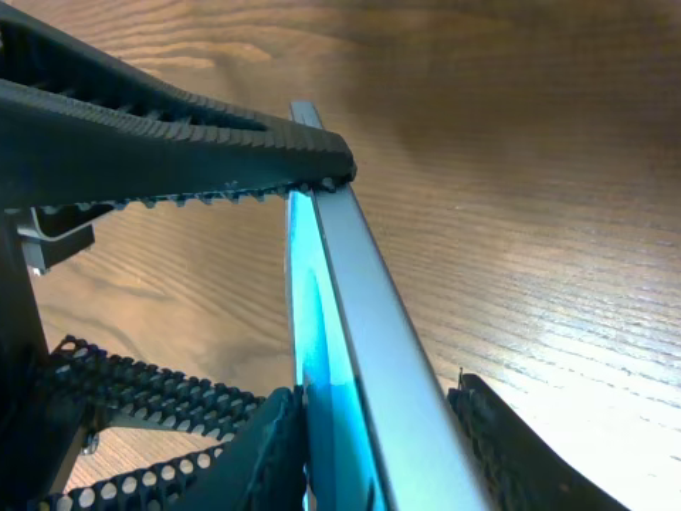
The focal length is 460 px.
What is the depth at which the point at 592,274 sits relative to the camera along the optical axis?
0.595 ft

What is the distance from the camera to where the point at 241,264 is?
0.319m

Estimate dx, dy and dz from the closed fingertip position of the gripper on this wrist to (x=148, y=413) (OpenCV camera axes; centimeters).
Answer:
(-5.4, 0.6, 2.5)

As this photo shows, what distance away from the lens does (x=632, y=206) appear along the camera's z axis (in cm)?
17.2

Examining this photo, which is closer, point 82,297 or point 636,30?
point 636,30

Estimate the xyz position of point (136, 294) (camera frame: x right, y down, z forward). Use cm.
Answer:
(-17.6, 3.4, 40.8)

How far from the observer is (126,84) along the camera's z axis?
3.17 inches

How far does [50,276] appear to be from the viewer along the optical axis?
0.526 metres

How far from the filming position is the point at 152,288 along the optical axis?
1.289ft

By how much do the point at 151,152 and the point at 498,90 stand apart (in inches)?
7.29

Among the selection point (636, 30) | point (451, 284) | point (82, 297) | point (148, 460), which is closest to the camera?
point (636, 30)

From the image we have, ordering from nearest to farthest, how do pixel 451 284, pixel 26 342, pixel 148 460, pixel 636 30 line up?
pixel 26 342
pixel 636 30
pixel 451 284
pixel 148 460

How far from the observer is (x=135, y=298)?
0.410 metres

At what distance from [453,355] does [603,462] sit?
74 millimetres

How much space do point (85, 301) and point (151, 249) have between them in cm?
13.4

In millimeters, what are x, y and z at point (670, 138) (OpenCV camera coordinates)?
(123, -44, 164)

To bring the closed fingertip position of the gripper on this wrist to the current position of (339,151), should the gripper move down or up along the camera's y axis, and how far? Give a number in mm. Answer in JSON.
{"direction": "up", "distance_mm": 52}

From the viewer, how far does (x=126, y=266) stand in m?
0.419

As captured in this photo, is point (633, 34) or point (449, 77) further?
point (449, 77)

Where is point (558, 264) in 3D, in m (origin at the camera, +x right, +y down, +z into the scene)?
(0.092, 0.004, 0.190)

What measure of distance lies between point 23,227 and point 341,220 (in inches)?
4.02

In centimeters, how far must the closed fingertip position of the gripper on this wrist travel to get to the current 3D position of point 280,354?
20.8

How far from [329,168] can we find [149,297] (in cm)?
35.8

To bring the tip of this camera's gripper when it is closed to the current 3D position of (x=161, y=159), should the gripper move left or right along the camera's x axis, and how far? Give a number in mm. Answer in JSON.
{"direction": "left", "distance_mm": 28}

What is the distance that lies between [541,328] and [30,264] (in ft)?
0.623

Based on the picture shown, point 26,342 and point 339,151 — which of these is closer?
point 339,151

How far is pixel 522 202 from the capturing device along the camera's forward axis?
0.199 meters
